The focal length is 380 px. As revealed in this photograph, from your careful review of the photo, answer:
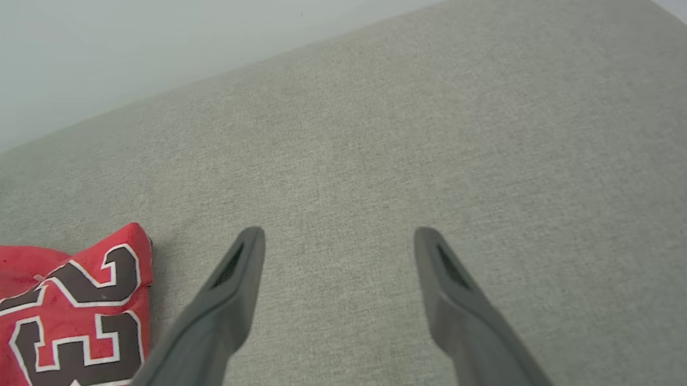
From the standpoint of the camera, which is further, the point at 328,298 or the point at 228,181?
the point at 228,181

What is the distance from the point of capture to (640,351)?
0.17m

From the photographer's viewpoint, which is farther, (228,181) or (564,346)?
(228,181)

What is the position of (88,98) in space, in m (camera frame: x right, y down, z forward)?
(-0.427, -0.160, 0.624)

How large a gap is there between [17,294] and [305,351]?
0.18 m

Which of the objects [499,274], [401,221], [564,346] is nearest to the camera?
[564,346]

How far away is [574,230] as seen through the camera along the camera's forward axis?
0.21 m

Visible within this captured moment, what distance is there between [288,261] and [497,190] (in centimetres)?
14.1

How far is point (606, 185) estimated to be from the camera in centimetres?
22.6

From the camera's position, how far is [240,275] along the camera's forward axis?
8.6cm

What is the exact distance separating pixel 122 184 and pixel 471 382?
0.36m

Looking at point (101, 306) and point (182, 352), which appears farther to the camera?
point (101, 306)

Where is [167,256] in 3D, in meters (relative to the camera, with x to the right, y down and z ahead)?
(-0.129, 0.046, 0.270)

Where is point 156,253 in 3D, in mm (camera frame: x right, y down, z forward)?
(-139, 45, 274)

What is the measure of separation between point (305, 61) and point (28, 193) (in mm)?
326

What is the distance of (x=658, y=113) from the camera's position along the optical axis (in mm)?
251

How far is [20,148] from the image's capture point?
1.583 feet

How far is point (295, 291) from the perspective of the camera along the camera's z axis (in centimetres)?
22.9

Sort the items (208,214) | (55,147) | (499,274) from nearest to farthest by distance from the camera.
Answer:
(499,274) → (208,214) → (55,147)

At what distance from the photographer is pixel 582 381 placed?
0.560 feet

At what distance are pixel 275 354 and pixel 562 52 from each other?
315mm

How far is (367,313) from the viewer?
8.34 inches
